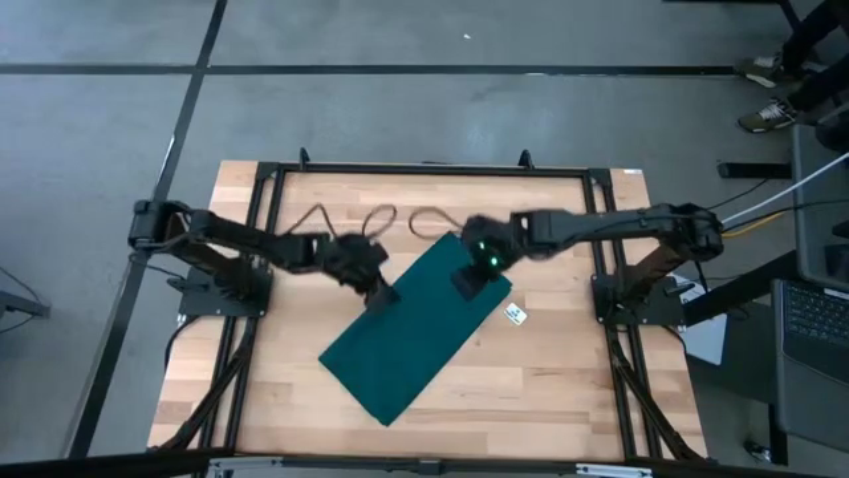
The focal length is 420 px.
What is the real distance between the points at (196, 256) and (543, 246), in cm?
63.0
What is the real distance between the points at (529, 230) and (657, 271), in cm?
28.7
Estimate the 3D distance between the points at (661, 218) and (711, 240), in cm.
9.2
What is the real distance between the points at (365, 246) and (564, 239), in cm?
36.8
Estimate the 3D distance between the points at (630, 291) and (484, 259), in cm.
33.2
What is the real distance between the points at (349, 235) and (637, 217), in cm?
50.2
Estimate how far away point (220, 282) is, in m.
0.89
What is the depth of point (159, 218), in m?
0.69
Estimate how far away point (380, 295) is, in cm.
83.6
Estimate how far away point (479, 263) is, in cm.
84.3
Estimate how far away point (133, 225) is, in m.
0.68
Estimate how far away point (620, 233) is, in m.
0.68
